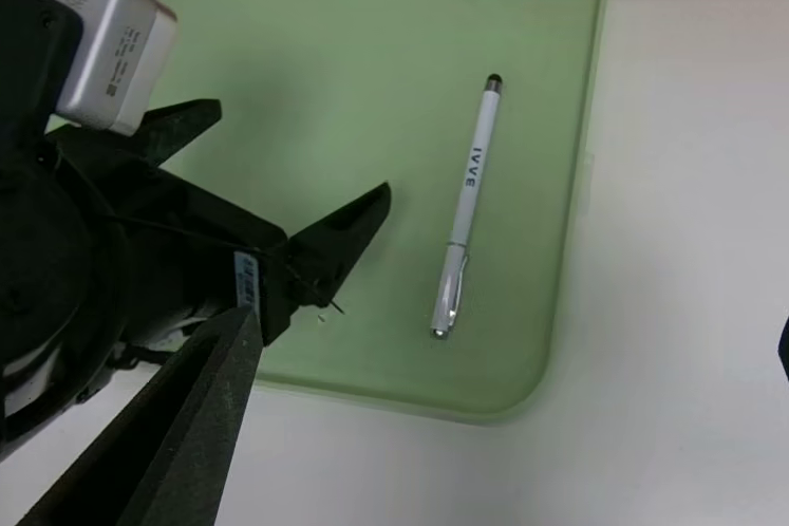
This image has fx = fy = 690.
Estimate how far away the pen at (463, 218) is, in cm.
35.7
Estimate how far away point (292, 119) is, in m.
0.391
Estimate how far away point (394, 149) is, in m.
0.372
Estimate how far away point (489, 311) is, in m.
0.347
